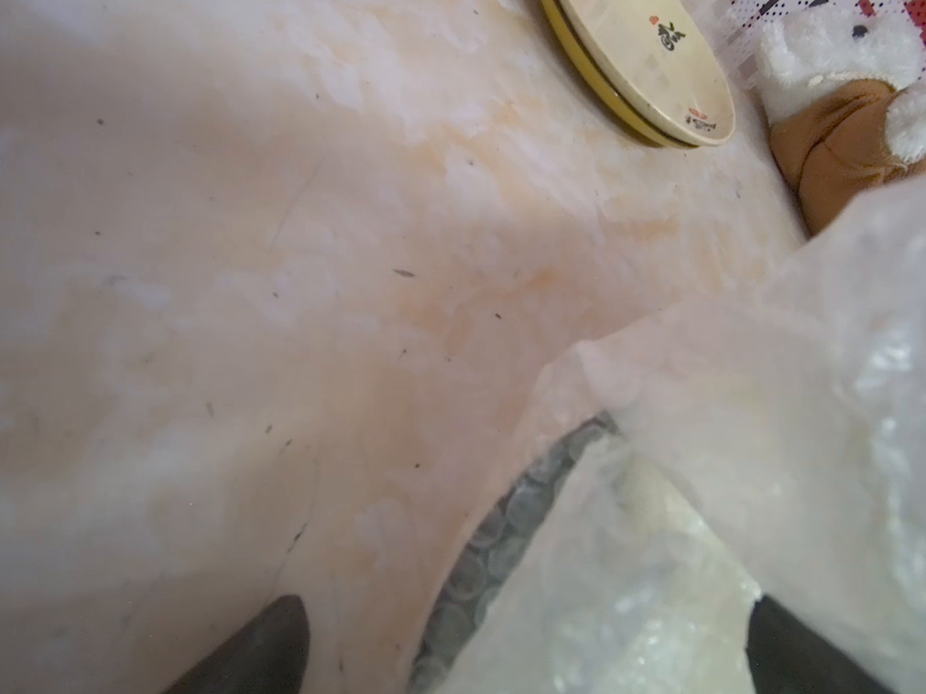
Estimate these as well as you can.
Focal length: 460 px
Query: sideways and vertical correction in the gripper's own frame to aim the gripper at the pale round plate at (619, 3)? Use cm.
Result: Right: 5.4 cm, then up: 14.1 cm.
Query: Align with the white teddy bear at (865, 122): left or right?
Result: Right.
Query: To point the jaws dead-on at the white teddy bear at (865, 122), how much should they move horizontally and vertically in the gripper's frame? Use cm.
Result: Right: 25.2 cm, then up: 8.4 cm.
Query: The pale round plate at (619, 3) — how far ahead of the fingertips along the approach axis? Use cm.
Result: 25.1 cm.
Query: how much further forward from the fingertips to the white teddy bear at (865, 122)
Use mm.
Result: 313 mm.
